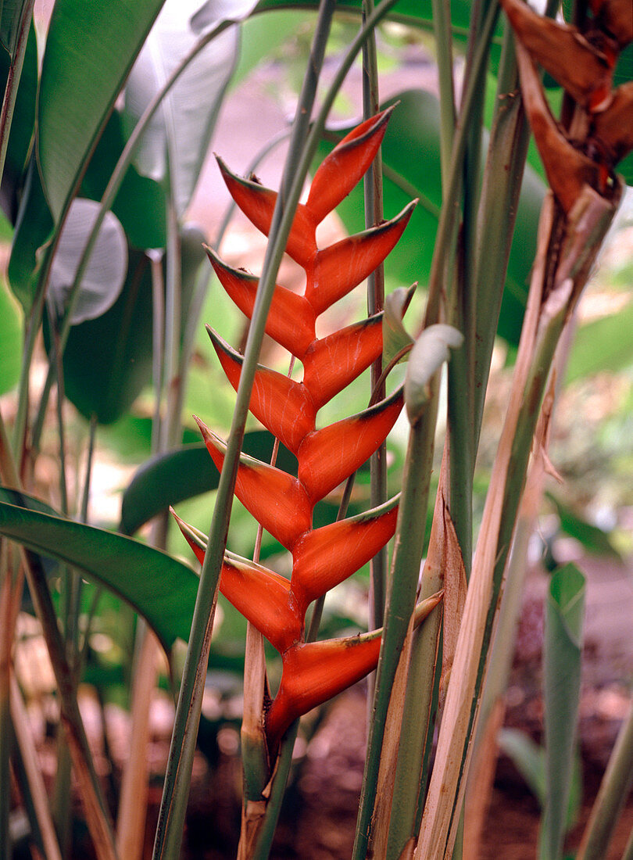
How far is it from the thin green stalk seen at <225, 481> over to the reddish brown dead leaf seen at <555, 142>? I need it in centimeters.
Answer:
30.7 cm
